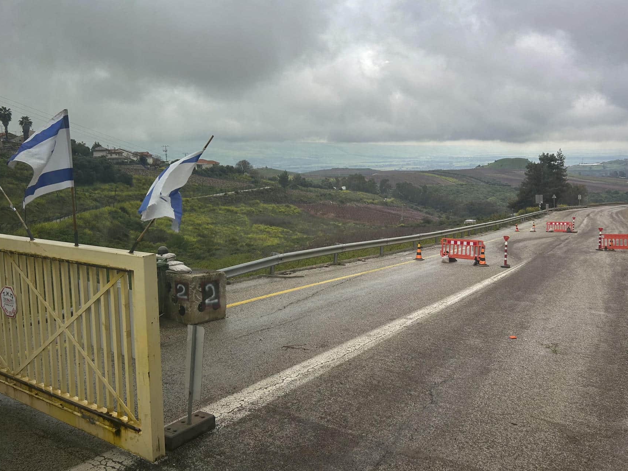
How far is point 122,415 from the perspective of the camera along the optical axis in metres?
4.03

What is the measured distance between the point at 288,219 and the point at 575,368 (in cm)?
4238

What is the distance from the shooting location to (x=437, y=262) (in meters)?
17.7

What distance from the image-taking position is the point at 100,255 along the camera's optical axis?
3.93 meters

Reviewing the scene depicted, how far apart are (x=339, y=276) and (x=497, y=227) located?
3072cm

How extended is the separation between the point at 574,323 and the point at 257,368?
5.70 metres

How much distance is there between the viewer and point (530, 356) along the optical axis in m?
6.71

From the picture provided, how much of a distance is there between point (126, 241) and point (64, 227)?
15.1 ft

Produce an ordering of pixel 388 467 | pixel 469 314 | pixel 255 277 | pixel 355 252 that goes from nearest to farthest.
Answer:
pixel 388 467, pixel 469 314, pixel 255 277, pixel 355 252

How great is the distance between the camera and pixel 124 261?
3813 millimetres

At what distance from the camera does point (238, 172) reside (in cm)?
6674

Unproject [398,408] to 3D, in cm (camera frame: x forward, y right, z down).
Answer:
(493, 82, 168)

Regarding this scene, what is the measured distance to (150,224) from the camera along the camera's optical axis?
13.1 ft

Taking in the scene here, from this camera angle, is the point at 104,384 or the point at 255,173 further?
the point at 255,173

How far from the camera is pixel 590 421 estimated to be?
4.74 meters

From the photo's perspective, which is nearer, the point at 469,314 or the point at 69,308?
the point at 69,308

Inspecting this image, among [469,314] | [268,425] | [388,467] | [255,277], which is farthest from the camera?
[255,277]

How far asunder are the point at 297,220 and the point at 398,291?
37.3 metres

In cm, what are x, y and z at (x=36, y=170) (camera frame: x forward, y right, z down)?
(433, -237, -55)

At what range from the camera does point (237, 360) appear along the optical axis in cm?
631

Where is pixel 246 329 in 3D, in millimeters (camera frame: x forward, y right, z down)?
(7780, -1039, 1450)

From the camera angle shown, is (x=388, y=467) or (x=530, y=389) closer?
(x=388, y=467)

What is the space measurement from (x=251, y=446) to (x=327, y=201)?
63099 millimetres
